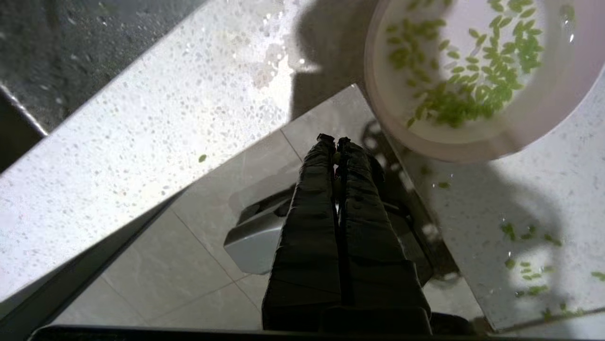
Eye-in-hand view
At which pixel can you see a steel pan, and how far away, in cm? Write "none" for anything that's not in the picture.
none
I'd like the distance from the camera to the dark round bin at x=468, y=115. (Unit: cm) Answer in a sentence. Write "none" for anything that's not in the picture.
none
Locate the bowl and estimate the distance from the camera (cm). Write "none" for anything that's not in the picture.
x=477, y=76, 21.4 cm
